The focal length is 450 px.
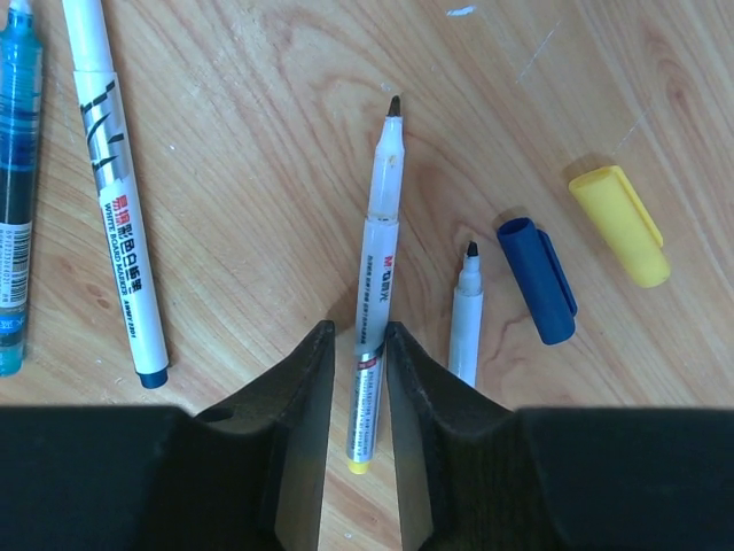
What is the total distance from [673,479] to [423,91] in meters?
0.109

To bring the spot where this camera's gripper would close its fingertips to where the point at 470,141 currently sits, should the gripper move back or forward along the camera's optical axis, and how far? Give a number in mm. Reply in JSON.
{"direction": "back", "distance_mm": 24}

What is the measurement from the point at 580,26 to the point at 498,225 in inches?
2.19

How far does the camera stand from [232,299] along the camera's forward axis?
14.7 centimetres

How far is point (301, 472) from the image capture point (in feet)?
0.215

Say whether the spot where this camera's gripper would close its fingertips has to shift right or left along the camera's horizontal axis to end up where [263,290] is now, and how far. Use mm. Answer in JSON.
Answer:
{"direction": "left", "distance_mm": 26}

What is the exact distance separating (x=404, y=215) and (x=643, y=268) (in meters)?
0.073

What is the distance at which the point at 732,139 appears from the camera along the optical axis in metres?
0.125

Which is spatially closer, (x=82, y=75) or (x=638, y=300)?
(x=82, y=75)

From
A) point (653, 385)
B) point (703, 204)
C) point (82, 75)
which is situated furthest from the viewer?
point (653, 385)

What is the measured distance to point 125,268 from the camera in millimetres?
132

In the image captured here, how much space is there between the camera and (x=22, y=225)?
130mm

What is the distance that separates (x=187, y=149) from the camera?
0.127 m

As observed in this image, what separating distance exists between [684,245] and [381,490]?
145 millimetres

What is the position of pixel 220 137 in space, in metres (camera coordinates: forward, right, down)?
(0.125, -0.040, -0.038)

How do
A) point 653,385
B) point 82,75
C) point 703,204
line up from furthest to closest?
point 653,385 → point 703,204 → point 82,75

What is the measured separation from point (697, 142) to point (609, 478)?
132mm

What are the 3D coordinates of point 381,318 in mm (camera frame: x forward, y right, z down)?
(142, 6, 15)

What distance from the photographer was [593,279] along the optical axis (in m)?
0.144

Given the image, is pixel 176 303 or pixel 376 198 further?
pixel 176 303

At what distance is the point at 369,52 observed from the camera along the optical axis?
0.380 ft

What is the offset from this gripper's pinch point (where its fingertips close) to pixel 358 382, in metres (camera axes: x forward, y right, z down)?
(0.003, 0.005, 0.018)

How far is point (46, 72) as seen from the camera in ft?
0.387

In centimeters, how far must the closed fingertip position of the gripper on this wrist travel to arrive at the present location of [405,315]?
2.1

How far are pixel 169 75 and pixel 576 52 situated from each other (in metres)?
0.108

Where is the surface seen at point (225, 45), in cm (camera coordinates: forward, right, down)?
(11.5, -3.6, -5.9)
